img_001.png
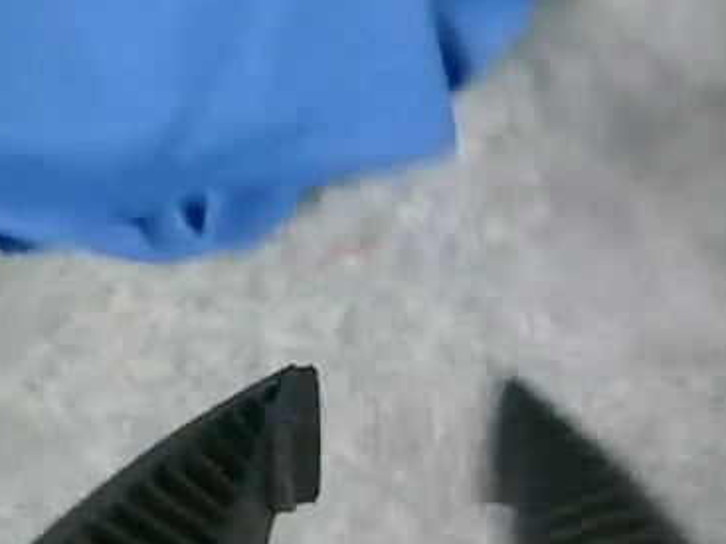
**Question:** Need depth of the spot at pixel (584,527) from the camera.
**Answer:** roughly 0.096 meters

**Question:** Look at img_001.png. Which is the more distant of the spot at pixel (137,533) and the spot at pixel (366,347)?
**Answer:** the spot at pixel (366,347)

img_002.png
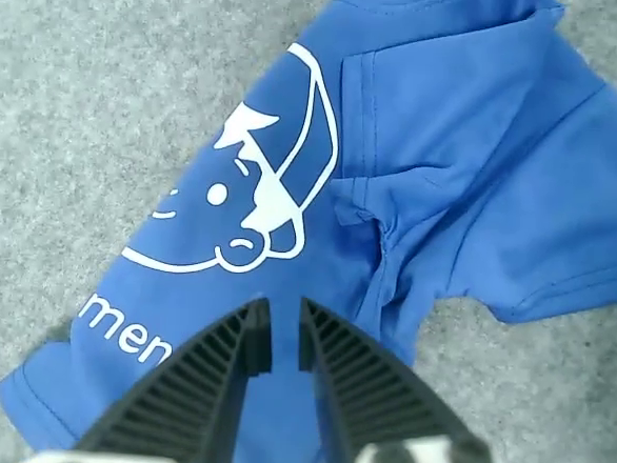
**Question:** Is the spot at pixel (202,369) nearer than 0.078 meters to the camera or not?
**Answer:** no

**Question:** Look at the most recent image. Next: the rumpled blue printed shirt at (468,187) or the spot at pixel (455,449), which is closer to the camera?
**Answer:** the spot at pixel (455,449)

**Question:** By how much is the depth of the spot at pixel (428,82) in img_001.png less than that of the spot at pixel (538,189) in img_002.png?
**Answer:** 0.029 meters

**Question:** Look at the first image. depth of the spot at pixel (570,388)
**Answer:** roughly 0.226 meters

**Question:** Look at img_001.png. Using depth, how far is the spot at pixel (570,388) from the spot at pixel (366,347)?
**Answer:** roughly 0.053 meters

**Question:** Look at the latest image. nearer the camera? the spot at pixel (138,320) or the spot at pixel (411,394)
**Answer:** the spot at pixel (411,394)

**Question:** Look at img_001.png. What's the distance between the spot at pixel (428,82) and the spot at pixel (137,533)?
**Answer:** roughly 0.121 meters

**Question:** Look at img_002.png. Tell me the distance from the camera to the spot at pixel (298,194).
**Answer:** roughly 0.240 meters

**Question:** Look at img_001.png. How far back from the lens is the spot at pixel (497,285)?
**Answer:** roughly 0.217 meters

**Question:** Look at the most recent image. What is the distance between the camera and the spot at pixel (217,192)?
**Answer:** roughly 0.238 meters

